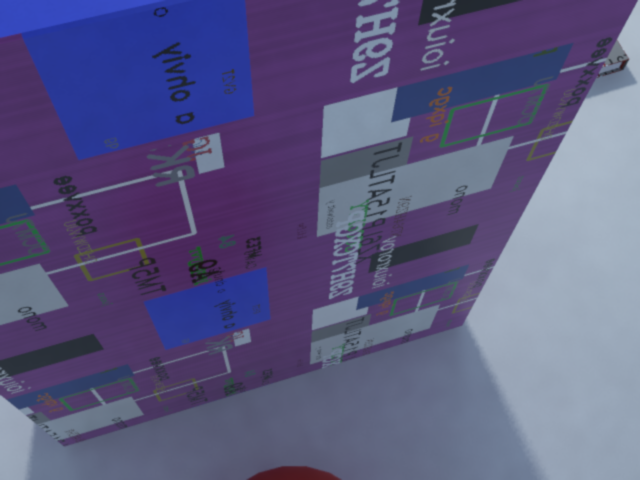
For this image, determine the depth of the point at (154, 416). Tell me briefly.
Somewhere near 41.4 centimeters.
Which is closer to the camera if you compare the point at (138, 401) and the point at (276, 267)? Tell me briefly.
The point at (276, 267), by the look of it.
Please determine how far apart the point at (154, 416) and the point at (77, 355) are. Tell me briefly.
My estimate is 11.2 centimeters.
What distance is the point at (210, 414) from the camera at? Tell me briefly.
That's 42.1 centimeters.
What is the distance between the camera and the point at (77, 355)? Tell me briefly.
31.1 centimeters.
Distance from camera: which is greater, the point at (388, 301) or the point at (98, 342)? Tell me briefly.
It would be the point at (388, 301).
